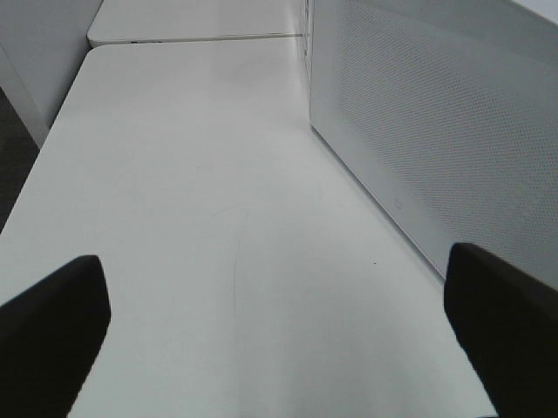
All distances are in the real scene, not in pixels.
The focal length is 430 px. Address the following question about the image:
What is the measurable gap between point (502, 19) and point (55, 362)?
272 mm

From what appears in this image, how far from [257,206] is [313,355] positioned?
0.172 meters

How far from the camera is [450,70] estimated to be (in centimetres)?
30.1

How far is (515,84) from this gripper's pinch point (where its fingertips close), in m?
0.218

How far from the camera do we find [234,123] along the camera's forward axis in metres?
0.571

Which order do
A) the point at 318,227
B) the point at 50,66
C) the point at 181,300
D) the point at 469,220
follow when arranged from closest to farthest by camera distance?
1. the point at 469,220
2. the point at 181,300
3. the point at 318,227
4. the point at 50,66

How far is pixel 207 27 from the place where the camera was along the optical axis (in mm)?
730

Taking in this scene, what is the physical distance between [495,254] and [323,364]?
0.539 ft

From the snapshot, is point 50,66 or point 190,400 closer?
point 190,400

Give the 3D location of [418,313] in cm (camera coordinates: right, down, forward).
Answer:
(12.7, 11.2, 39.2)

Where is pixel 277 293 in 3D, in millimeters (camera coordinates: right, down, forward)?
(0, 98, 409)

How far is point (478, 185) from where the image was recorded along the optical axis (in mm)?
318

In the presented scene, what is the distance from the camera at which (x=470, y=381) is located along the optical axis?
0.352 metres

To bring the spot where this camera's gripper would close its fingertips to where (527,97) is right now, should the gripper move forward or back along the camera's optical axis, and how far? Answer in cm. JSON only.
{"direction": "forward", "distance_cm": 13.3}

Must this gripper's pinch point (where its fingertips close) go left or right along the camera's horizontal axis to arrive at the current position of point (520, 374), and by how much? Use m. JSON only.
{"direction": "right", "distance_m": 0.052}

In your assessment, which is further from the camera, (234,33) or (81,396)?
(234,33)

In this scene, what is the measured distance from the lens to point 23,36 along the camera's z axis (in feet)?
1.758

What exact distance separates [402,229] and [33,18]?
52.7 cm

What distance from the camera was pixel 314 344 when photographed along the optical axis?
14.81 inches

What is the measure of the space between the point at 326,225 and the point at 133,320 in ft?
0.690

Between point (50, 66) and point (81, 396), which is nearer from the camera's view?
point (81, 396)

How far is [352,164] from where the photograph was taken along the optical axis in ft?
1.602

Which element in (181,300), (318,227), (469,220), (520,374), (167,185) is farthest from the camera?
(167,185)

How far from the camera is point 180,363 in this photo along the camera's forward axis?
369 mm

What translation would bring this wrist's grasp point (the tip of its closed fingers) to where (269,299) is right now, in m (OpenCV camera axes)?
(-0.007, 0.071, 0.284)

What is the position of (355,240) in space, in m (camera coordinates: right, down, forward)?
(0.080, 0.053, 0.444)

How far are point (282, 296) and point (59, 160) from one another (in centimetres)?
33.2
